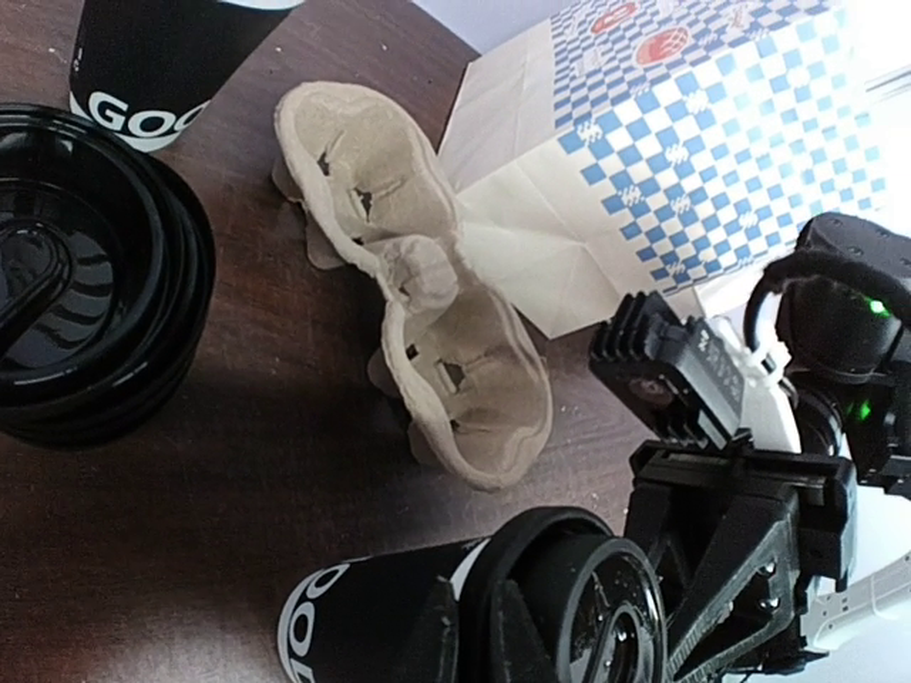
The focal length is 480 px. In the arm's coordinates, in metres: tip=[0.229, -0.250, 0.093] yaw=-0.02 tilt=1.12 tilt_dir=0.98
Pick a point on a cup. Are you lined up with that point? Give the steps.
Cup: pixel (356, 625)
Going straight down, the gripper lands at: (273, 575)
Gap right in the picture ≈ 0.004 m
Gap up in the picture ≈ -0.011 m
Picture right, in the arm's axes = (cos(yaw), sin(yaw)) = (cos(-0.02), sin(-0.02)) = (1.000, -0.020)
Picture up, in the arm's axes = (-sin(yaw), cos(yaw)) = (0.020, 1.000)
Move = gap right · picture right + gap up · picture up = 0.004 · (1.000, -0.020) + (-0.011) · (0.020, 1.000) = (0.004, -0.011) m
New position = tip + move = (0.229, -0.250) + (0.004, -0.011) = (0.233, -0.261) m
Distance to move = √(0.004² + (-0.011)²) = 0.012 m
Lined up (within 0.02 m)? 0.012 < 0.02, so yes
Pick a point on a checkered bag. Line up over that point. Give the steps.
Checkered bag: pixel (706, 127)
Going straight down, the gripper lands at: (273, 575)
Gap right in the picture ≈ 0.112 m
Gap up in the picture ≈ 0.211 m
Picture right, in the arm's axes = (cos(yaw), sin(yaw)) = (cos(-0.02), sin(-0.02)) = (1.000, -0.020)
Picture up, in the arm's axes = (-sin(yaw), cos(yaw)) = (0.020, 1.000)
Move = gap right · picture right + gap up · picture up = 0.112 · (1.000, -0.020) + 0.211 · (0.020, 1.000) = (0.116, 0.209) m
New position = tip + move = (0.229, -0.250) + (0.116, 0.209) = (0.345, -0.041) m
Distance to move = √(0.116² + 0.209²) = 0.239 m
Lined up to begin with (within 0.02 m)? 0.239 ≥ 0.02, so no
